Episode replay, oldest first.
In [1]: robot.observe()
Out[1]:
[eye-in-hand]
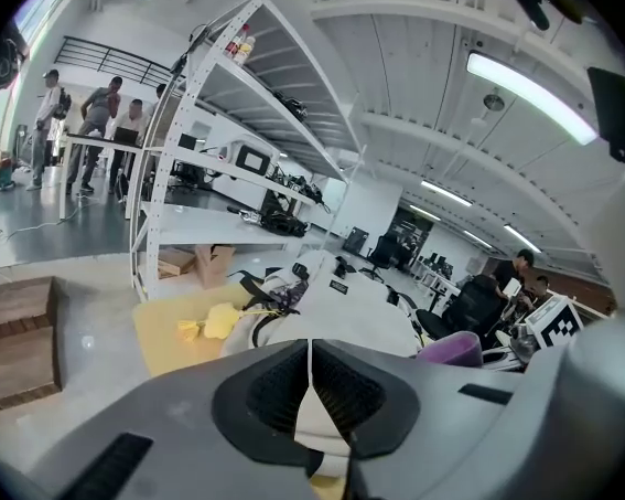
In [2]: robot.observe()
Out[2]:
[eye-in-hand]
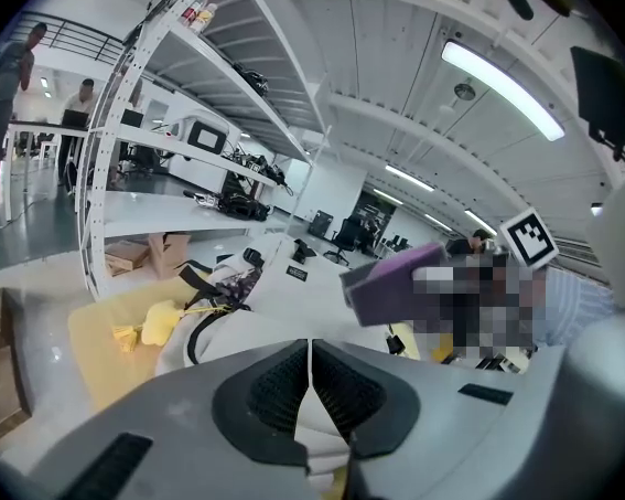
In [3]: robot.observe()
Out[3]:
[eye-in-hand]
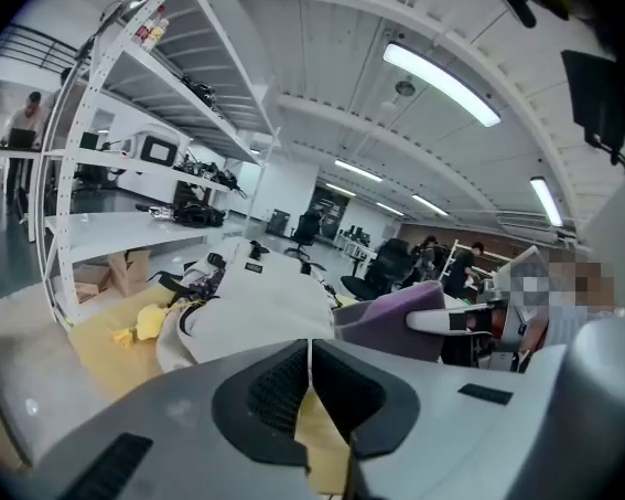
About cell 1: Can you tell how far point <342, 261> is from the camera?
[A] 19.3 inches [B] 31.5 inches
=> A
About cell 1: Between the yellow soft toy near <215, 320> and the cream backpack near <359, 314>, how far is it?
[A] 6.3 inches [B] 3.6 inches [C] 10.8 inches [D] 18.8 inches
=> C
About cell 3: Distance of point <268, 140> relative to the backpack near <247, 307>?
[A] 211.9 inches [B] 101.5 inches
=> A
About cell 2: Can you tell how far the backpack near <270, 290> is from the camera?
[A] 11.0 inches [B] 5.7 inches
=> A
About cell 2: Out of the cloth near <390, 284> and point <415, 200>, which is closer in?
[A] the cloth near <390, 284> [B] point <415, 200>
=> A
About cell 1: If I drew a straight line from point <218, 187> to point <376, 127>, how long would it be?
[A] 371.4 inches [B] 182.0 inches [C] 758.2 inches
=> B
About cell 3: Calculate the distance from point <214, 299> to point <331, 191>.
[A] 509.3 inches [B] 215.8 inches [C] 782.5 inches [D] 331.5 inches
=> B
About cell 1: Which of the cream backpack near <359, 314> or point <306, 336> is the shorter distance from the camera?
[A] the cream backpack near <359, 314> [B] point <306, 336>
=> B
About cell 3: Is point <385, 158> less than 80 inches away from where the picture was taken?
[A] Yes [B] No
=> B
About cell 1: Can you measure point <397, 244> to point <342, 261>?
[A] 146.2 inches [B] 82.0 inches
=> A
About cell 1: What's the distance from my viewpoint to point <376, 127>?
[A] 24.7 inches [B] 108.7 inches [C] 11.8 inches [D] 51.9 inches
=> B
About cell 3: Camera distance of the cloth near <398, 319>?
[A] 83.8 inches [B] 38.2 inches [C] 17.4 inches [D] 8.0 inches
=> D
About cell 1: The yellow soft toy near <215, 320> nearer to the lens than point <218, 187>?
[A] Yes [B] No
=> A
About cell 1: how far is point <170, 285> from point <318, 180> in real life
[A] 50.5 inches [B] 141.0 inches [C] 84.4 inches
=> C
